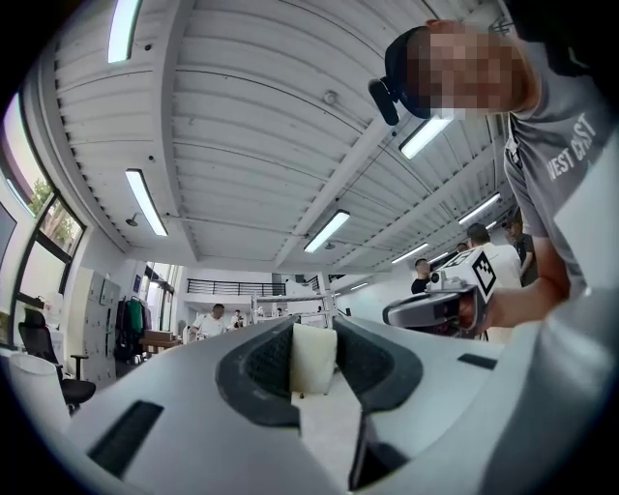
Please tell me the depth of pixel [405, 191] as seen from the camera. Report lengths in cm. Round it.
About 217cm.
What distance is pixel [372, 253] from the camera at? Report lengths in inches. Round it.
About 170in.
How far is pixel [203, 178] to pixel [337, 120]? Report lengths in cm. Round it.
About 166cm.
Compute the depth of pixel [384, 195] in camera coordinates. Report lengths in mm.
About 2222mm.
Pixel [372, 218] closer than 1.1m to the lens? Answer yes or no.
No.
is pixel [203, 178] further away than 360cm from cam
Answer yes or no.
No.
